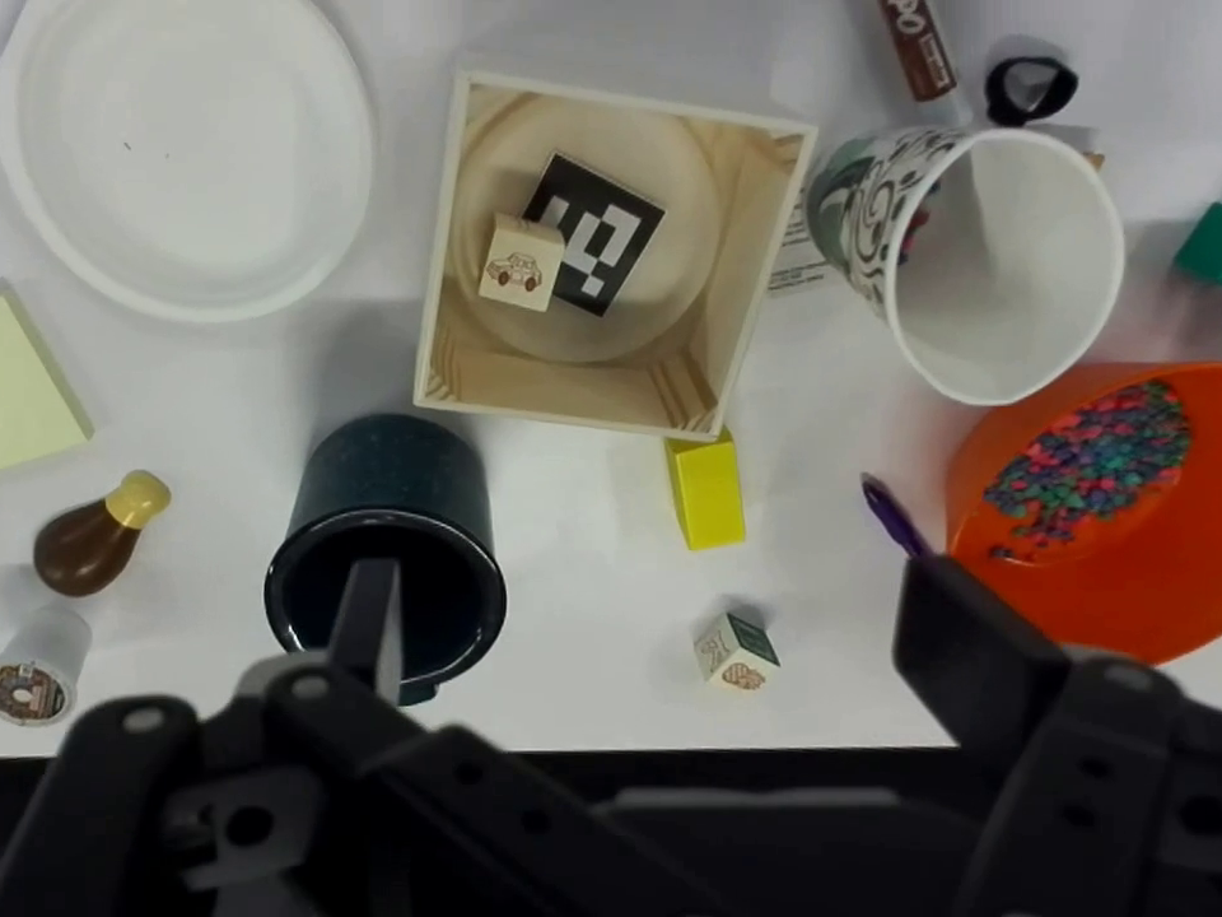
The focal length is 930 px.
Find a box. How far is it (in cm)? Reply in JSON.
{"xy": [536, 373], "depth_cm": 42.3}
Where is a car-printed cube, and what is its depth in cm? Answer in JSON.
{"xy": [523, 263], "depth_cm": 38.2}
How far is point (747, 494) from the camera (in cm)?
49.1
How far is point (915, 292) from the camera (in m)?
0.39
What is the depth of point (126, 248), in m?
0.41
